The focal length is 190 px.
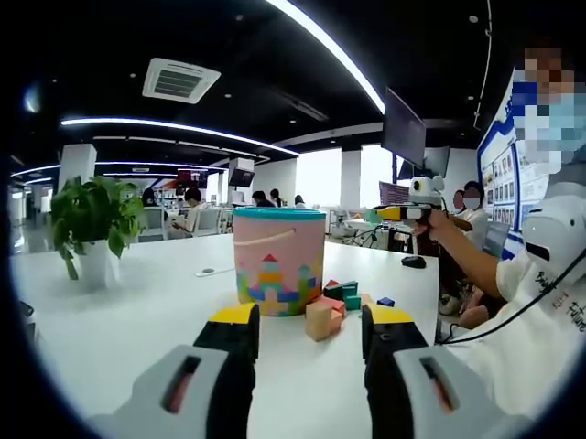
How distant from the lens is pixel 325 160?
540.6 cm

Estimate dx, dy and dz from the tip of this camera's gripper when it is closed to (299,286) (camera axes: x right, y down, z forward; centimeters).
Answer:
(-0.9, 6.9, 21.9)

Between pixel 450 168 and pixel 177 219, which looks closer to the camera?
pixel 177 219

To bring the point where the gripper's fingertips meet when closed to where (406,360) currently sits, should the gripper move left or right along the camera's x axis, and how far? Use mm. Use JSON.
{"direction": "right", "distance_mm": 40}

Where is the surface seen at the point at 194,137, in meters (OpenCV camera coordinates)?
(-3.123, -2.379, 4.359)

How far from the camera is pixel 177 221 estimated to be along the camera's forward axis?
2506mm

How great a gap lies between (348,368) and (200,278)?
17.72 inches

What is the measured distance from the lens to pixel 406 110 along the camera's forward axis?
898 millimetres

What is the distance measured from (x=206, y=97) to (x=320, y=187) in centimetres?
388.5

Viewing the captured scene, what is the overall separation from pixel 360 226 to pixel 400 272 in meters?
1.770

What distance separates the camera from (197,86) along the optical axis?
1755 mm

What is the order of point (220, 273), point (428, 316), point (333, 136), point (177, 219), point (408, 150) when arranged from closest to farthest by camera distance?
point (428, 316) < point (220, 273) < point (408, 150) < point (177, 219) < point (333, 136)

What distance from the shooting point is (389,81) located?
2164 millimetres

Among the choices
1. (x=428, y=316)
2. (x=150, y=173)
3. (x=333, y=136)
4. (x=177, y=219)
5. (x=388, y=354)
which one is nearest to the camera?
(x=388, y=354)

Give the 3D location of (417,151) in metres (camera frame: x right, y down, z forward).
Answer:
(0.750, -0.479, 1.078)

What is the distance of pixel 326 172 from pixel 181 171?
12.568 ft

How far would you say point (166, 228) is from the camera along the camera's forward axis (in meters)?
2.213

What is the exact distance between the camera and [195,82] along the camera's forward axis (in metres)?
1.664

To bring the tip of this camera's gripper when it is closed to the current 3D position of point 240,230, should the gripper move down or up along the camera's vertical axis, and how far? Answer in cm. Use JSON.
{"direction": "up", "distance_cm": 3.6}

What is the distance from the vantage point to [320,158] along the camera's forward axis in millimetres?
5503

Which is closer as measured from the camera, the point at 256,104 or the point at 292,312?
the point at 292,312

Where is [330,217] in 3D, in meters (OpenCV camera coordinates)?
(0.612, -0.127, 4.670)

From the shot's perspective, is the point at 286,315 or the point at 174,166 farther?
the point at 174,166

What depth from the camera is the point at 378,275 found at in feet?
1.858

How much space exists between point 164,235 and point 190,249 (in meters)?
2.028

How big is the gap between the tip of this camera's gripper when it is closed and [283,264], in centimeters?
20.9

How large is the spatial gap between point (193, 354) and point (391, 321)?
90 millimetres
